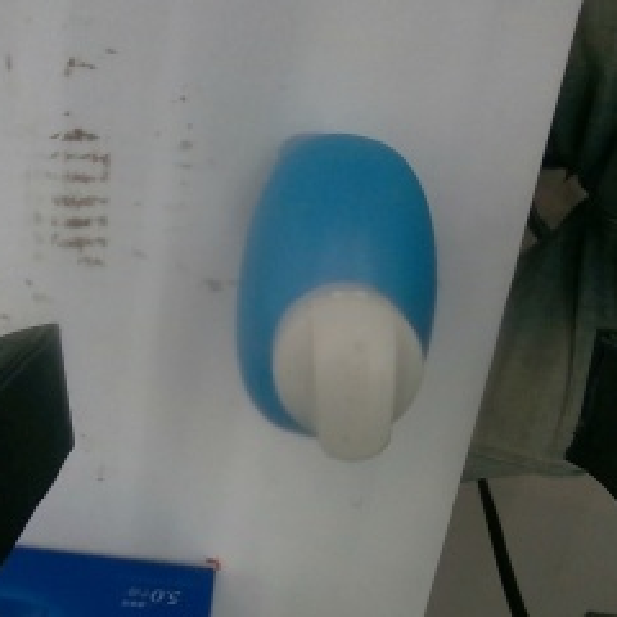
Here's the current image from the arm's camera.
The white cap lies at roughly 11.5 cm from the camera.
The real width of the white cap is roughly 3.3 cm.
